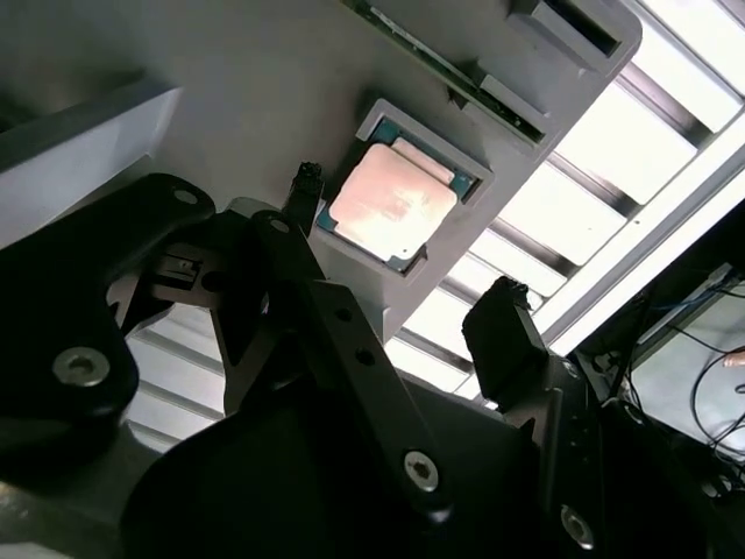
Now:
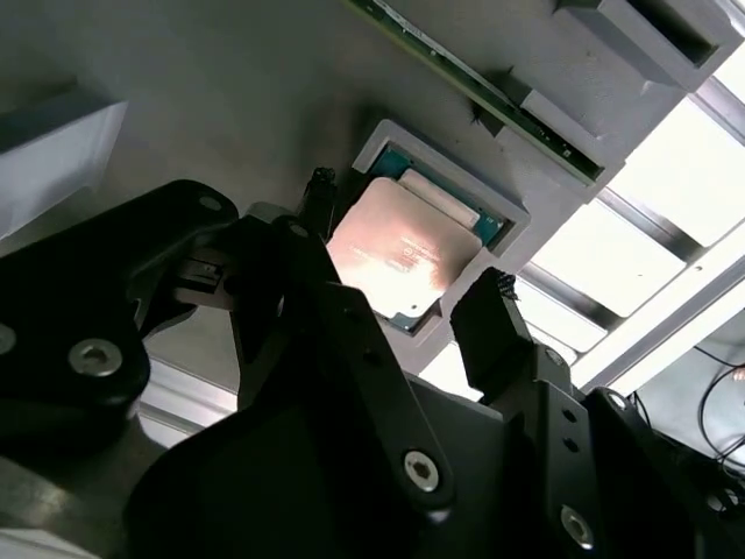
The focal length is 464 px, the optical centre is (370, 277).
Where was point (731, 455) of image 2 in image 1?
[724, 441]
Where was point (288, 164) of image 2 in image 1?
[305, 136]
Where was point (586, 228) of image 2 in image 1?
[543, 189]
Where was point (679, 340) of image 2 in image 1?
[626, 287]
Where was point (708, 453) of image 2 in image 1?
[701, 439]
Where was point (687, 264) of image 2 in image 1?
[628, 220]
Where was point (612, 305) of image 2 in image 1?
[570, 256]
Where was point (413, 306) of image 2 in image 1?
[404, 250]
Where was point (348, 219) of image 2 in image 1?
[352, 178]
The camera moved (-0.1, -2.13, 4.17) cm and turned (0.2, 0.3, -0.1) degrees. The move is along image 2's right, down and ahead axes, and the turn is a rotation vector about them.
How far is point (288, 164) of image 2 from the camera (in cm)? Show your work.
In image 1: (305, 136)
Lens distortion: small
With the camera's turn undone = (305, 136) rotated by (-0.2, -0.3, 0.1) degrees = (303, 138)
Parallax in y = 138 - 164 = -26 px
Pixels from centre = 138 - 277 = -139 px
Depth = (focal length * move down - pixels from centre * move ahead) / parallax = (464 * (-2.13) - (-139) * 4.17) / (-26) = (-988.32 - (-579.63)) / (-26) = -408.69 / (-26) = 15.7 cm
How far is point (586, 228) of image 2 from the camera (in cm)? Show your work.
In image 1: (543, 189)
Lens distortion: small
With the camera's turn undone = (543, 189) rotated by (-0.2, -0.3, 0.1) degrees = (540, 191)
Parallax in x = 540 - 586 = -46 px
Pixels from centre = 540 - 370 = 170 px
Depth = (focal length * move right - pixels from centre * move ahead) / parallax = (464 * (-0.1) - 170 * 4.17) / (-46) = (-46.4 - 708.9) / (-46) = -755.3 / (-46) = 16.4 cm
